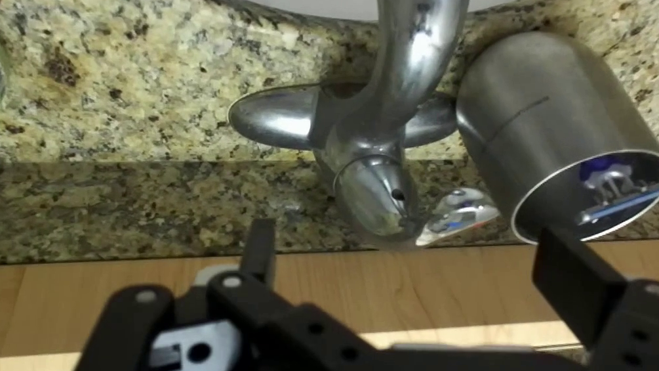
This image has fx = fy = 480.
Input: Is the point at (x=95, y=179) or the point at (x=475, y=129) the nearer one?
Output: The point at (x=475, y=129).
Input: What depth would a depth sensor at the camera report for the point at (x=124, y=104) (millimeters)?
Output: 301 mm.
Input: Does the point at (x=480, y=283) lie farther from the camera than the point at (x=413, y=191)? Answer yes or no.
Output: Yes.
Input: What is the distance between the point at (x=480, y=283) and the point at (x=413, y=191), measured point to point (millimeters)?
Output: 95 mm.
